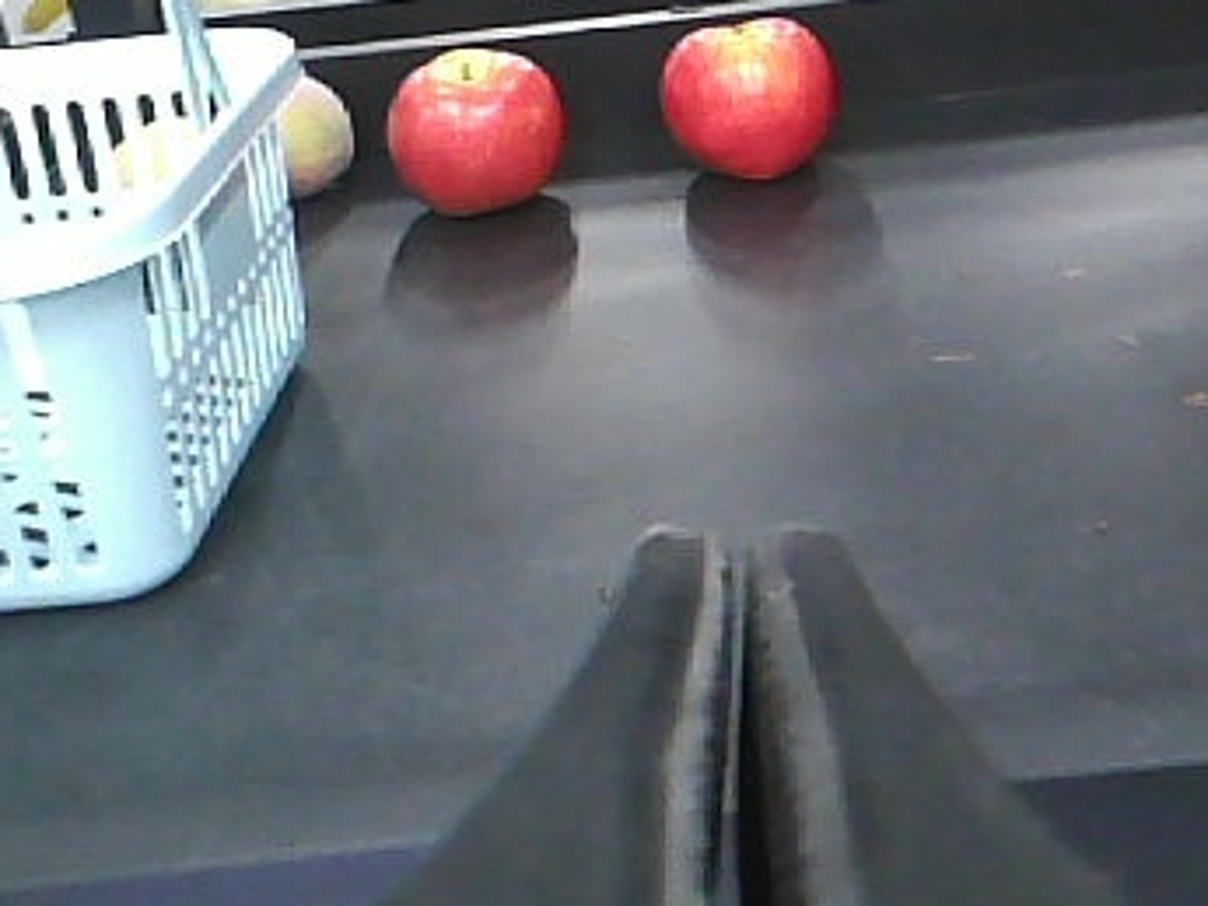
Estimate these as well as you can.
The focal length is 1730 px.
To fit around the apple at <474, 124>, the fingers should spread 9.6 centimetres.
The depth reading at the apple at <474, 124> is 94.0 centimetres.
